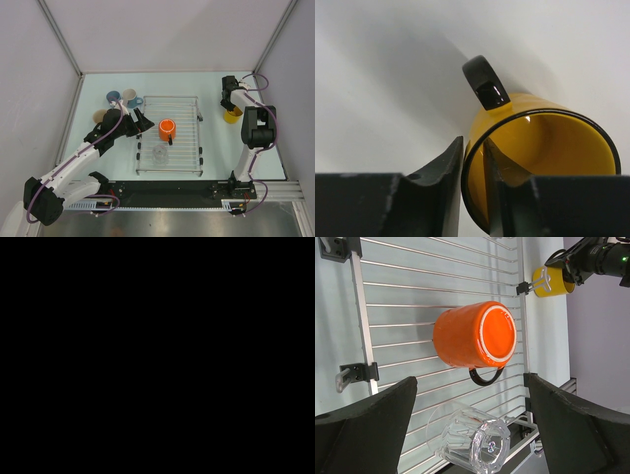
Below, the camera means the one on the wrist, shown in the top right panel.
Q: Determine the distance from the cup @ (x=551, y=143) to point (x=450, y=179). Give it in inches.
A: 5
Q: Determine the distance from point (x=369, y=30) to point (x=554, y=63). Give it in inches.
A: 6
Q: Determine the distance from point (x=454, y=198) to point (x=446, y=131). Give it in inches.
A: 4
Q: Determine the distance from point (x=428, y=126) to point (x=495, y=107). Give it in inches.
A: 4
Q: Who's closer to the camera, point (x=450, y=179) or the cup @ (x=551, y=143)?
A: point (x=450, y=179)
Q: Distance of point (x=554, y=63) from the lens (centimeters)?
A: 17
